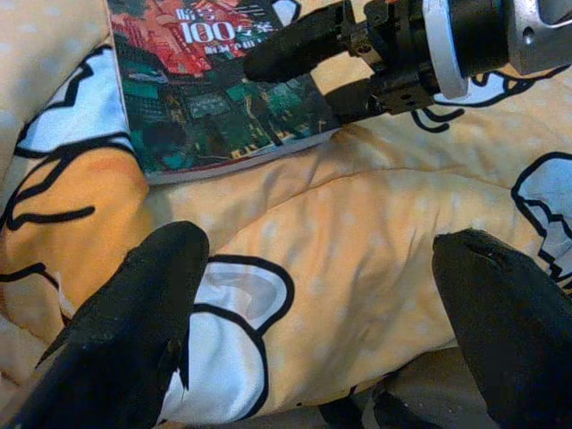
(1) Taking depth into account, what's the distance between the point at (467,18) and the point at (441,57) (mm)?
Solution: approx. 19 mm
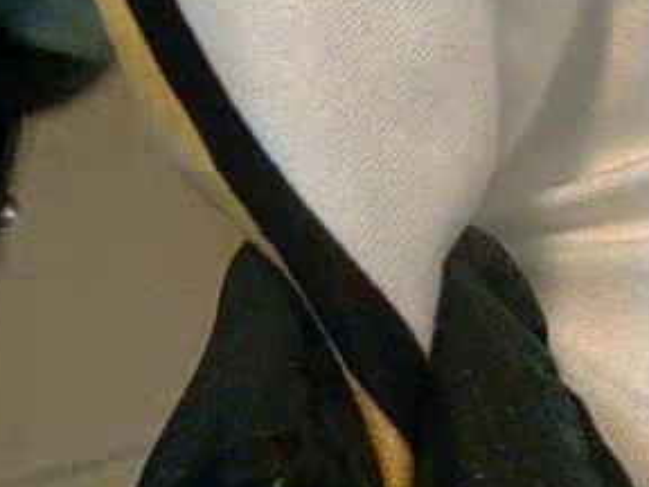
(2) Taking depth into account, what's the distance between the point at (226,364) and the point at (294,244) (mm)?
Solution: approx. 11 mm
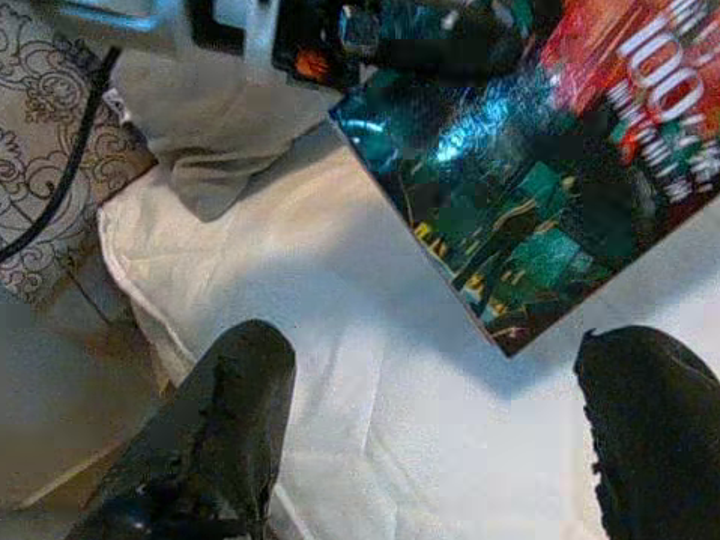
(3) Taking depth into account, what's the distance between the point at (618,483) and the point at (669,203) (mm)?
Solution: approx. 220 mm
